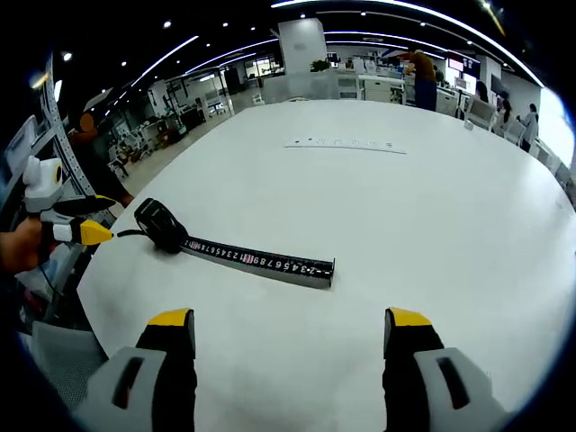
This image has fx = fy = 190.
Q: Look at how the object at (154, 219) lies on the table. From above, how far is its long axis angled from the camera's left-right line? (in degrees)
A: 12
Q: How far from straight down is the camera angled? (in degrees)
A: 46
